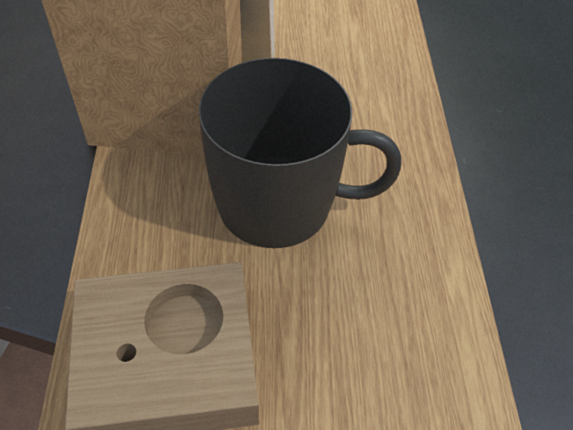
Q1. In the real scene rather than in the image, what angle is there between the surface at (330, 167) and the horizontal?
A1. Around 89 deg.

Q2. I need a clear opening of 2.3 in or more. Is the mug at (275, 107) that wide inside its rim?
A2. Yes.

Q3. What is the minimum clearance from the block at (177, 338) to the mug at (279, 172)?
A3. Around 1.2 in.

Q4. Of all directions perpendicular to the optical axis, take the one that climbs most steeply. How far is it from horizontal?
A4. Around 37 deg.

